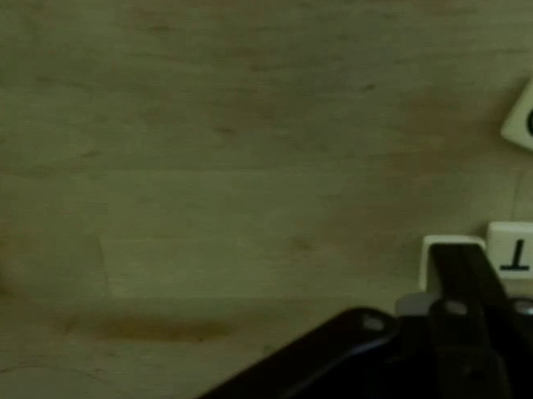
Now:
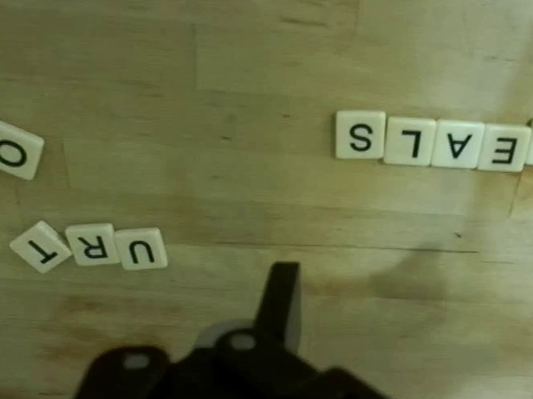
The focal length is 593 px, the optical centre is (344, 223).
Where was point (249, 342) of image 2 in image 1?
on the gripper
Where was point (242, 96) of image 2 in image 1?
out of view
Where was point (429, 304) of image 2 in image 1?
out of view
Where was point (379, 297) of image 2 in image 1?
out of view
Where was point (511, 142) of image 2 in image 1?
out of view
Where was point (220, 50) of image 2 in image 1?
out of view
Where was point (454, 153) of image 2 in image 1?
out of view
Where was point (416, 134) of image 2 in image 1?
out of view
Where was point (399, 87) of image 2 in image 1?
out of view
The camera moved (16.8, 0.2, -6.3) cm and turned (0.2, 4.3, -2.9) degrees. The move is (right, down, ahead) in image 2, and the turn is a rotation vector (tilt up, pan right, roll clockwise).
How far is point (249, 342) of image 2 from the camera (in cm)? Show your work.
In image 1: it moves with the camera, so can't triangulate
Estimated depth ≈ 11.4 cm
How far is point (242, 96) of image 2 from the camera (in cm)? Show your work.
In image 1: out of view, so can't triangulate
Estimated depth ≈ 22.0 cm
